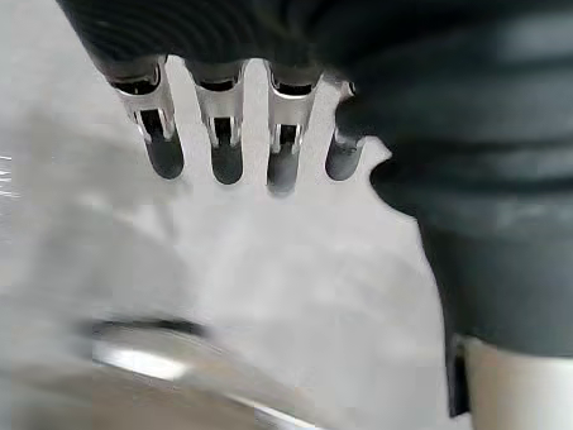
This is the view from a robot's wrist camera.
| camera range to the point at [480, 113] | 2.0 in. |
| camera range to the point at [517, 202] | 2.1 in. |
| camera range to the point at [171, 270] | 21.0 in. |
